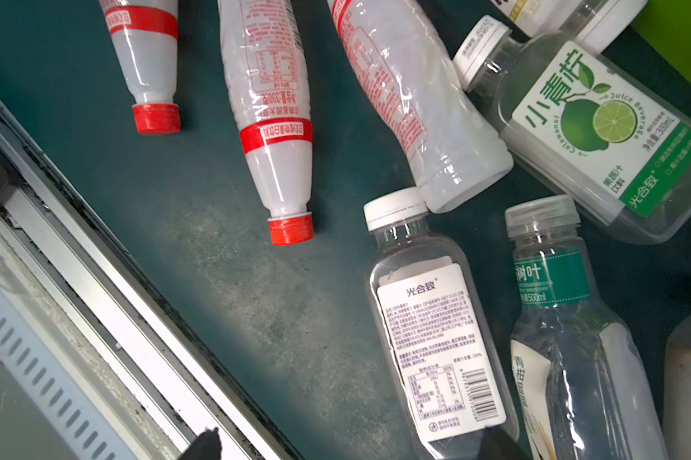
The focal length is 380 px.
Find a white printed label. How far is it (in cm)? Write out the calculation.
Location: (435, 338)
Endpoints: (398, 367), (483, 341)
Apparent size = √((483 - 398)² + (367 - 341)²) = 89 px
Physical size ≈ 5.2 cm
Distance from the camera = focal length × physical size / apparent size = 380 × 5.2 / 89 = 22.2 cm
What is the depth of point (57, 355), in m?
0.313
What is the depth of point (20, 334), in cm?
31.9
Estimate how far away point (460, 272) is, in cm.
22.5
